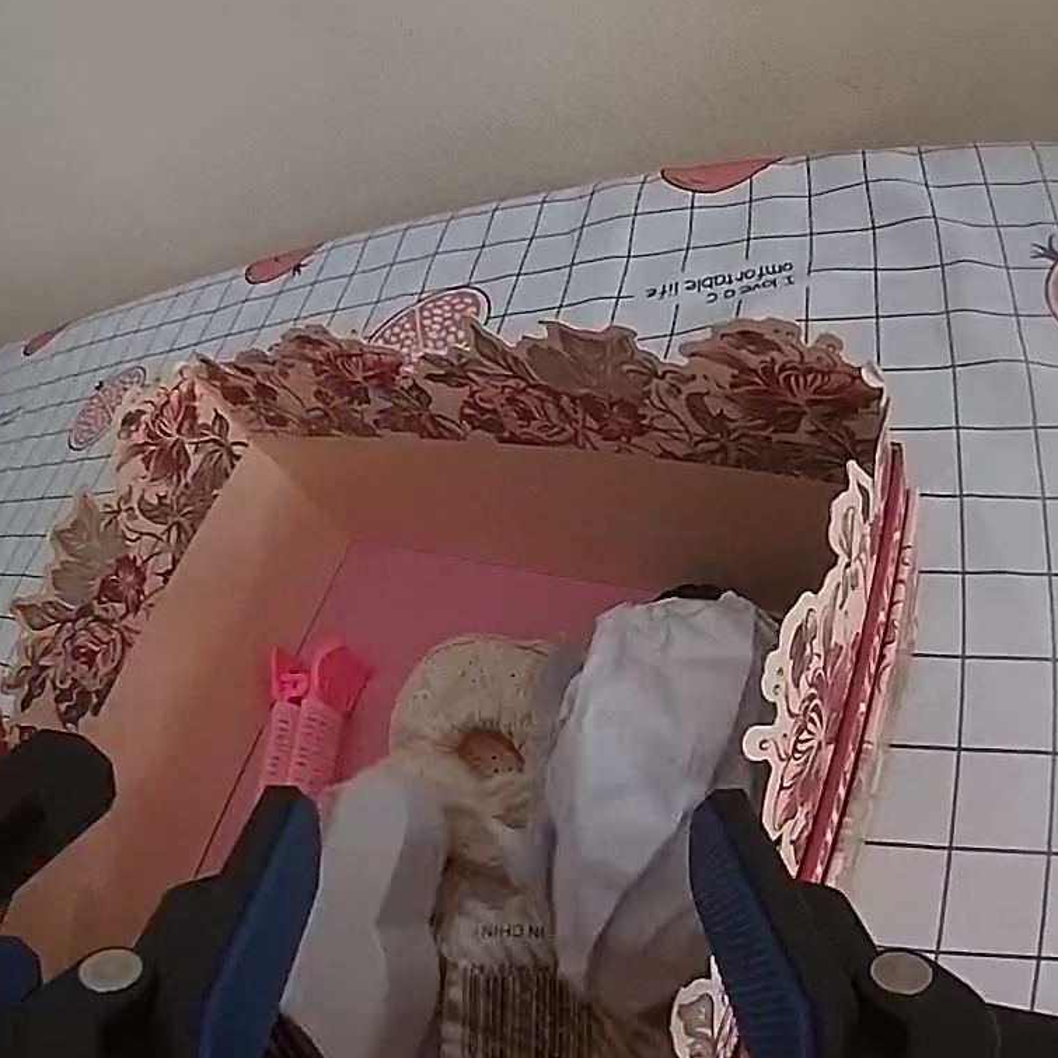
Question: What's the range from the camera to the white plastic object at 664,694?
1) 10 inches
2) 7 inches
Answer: 2

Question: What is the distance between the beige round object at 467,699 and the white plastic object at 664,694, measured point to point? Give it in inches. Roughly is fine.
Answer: 4 inches.

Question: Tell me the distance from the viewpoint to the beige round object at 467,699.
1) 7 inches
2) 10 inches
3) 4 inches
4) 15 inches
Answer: 2

